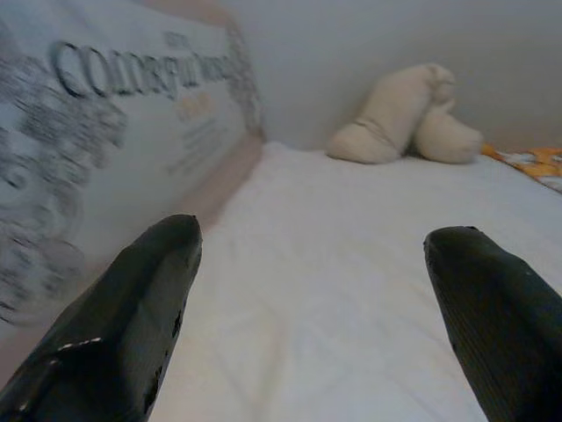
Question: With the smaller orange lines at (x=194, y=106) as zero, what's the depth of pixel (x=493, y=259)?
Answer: roughly -0.636 metres

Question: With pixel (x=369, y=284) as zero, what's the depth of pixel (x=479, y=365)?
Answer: roughly -0.419 metres

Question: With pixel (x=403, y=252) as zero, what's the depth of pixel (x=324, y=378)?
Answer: roughly -0.230 metres

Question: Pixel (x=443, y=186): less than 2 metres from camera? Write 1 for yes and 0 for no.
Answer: 1

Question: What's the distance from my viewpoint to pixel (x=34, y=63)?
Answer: roughly 0.346 metres

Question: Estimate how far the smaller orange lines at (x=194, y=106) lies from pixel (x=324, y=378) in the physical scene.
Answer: roughly 0.563 metres

